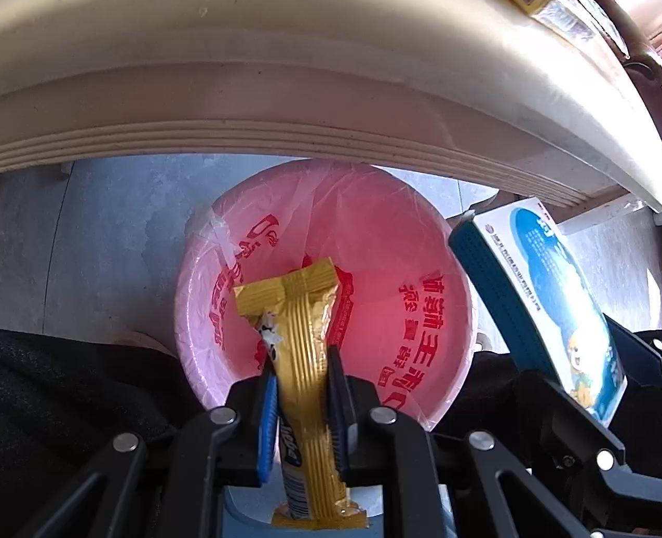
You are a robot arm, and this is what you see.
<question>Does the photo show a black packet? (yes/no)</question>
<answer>no</answer>
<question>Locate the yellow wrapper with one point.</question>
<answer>(x=304, y=339)</answer>
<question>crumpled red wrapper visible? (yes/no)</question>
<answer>no</answer>
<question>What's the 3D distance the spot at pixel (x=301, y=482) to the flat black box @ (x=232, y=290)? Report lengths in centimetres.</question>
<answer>This image doesn't seem to have a flat black box in it.</answer>
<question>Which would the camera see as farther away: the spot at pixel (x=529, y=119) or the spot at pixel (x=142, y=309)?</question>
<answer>Between the spot at pixel (x=142, y=309) and the spot at pixel (x=529, y=119), the one that lies farther from the camera is the spot at pixel (x=142, y=309).</answer>
